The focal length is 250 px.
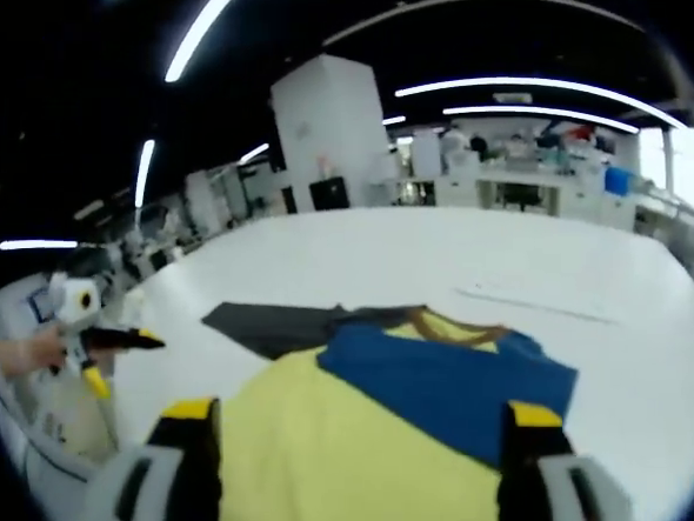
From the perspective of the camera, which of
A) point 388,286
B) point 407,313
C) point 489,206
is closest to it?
point 407,313

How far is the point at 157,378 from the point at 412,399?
0.447 m

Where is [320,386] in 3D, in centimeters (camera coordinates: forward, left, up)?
(26.4, 3.3, -14.8)

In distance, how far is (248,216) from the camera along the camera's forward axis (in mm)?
5795

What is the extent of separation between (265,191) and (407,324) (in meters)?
5.979

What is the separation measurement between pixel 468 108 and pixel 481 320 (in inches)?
261.90

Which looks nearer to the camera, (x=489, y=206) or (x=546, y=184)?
(x=546, y=184)

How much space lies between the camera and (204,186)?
5085 millimetres

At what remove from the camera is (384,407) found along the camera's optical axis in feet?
0.717

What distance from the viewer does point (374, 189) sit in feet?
9.642

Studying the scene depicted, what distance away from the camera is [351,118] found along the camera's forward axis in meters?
2.613

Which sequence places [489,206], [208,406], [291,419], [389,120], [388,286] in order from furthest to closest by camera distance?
1. [389,120]
2. [489,206]
3. [388,286]
4. [291,419]
5. [208,406]

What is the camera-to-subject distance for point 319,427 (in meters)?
0.209

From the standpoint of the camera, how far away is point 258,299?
0.528 meters

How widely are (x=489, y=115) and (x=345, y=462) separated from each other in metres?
7.069

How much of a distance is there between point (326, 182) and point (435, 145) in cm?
121.1

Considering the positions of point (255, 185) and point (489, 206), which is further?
point (255, 185)

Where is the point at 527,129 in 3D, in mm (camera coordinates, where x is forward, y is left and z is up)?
(4285, -4376, 3446)

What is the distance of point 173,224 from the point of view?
4619 mm

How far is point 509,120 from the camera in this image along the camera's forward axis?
4486 mm

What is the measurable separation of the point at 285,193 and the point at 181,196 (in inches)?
127.21

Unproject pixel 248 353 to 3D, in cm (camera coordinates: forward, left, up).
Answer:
(35.5, 16.0, -14.6)
